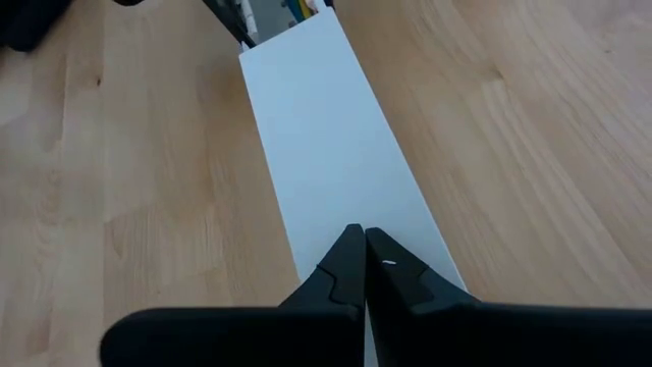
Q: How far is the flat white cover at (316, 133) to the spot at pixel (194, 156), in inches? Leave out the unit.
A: 4.4
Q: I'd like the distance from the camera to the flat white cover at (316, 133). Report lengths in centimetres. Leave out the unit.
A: 12.1
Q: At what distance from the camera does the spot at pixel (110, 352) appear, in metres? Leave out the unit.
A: 0.037
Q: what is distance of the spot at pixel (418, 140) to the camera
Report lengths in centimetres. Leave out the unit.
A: 16.2
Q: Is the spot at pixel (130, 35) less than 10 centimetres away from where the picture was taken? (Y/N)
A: N
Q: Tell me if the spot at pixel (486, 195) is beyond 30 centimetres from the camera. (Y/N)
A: N
